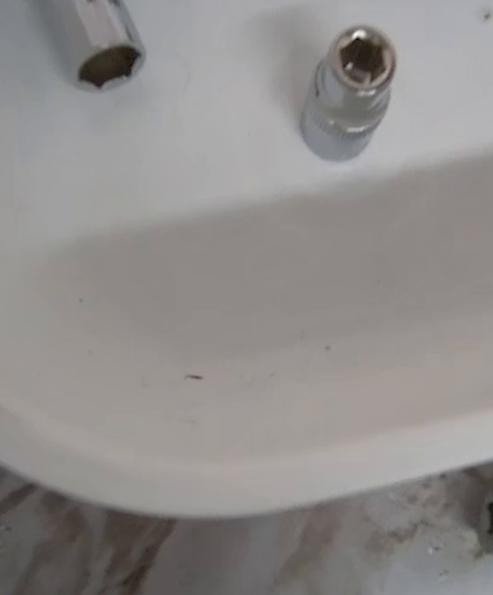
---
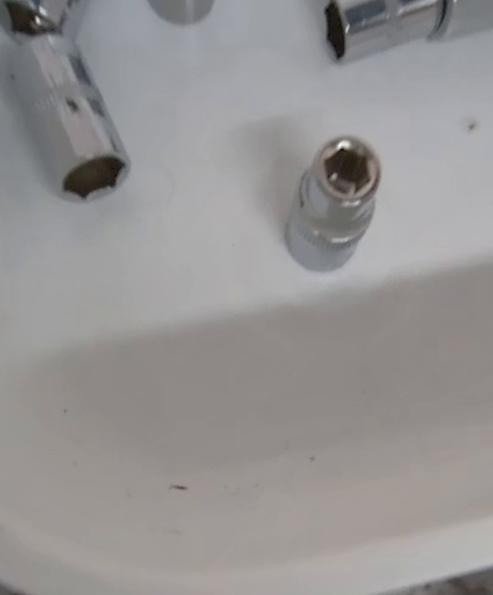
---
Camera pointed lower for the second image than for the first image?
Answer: No
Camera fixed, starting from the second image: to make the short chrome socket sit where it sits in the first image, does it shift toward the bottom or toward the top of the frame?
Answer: Toward the top
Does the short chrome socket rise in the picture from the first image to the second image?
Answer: No
